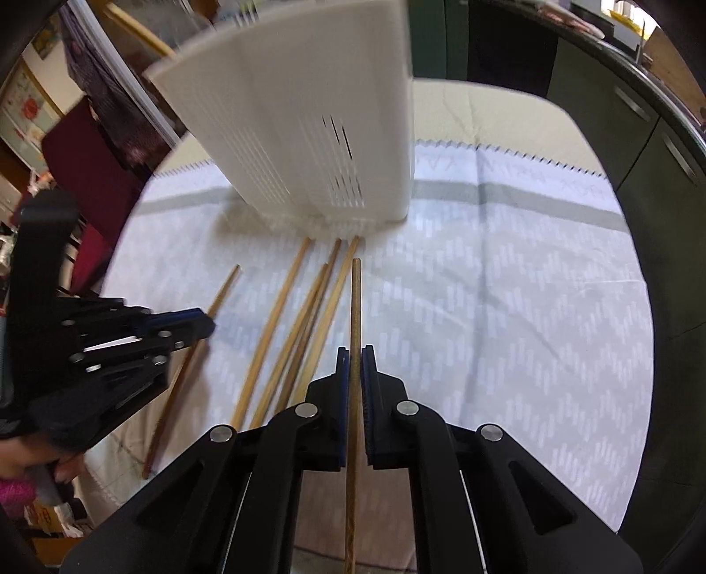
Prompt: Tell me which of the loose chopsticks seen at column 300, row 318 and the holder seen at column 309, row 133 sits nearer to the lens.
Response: Pretty sure it's the holder.

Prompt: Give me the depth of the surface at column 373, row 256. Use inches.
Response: The camera is 7 in from the surface at column 373, row 256.

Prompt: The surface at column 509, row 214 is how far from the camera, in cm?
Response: Looks like 18 cm.

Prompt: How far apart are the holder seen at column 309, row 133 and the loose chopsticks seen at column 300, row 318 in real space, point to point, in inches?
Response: I get 5 in.

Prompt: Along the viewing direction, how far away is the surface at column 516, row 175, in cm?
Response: Maybe 19 cm.

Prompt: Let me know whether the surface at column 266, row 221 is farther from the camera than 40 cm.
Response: no

